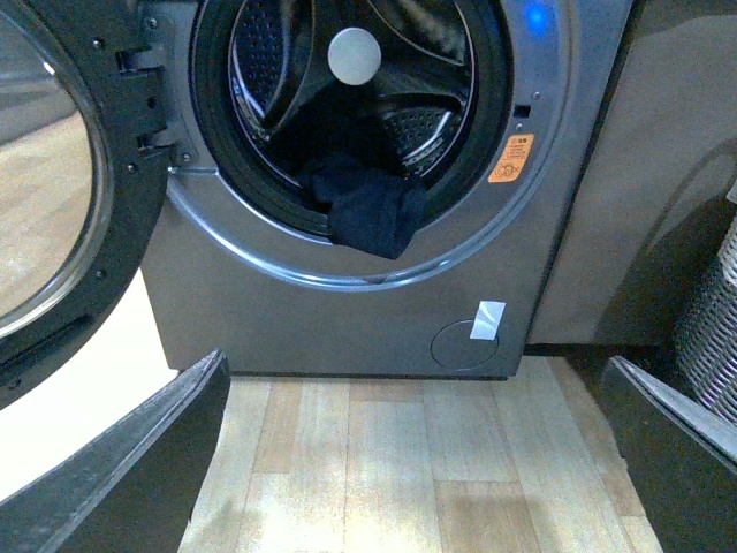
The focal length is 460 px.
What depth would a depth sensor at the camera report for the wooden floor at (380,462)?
731 mm.
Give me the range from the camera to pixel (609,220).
649 mm.
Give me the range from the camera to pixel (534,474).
721 mm.
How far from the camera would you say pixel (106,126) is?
432 mm.
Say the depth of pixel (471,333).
743 mm.
